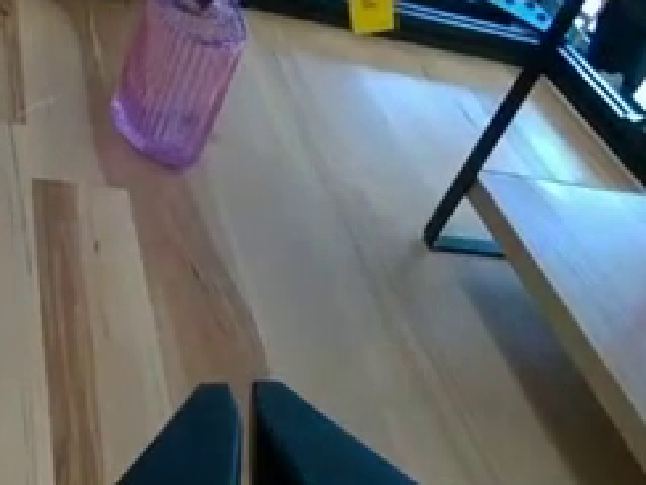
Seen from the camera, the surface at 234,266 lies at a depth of 37.6 centimeters.
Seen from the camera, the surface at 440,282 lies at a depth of 43.3 centimeters.
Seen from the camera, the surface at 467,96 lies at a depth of 61.8 centimeters.
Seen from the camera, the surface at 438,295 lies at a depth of 42.2 centimeters.
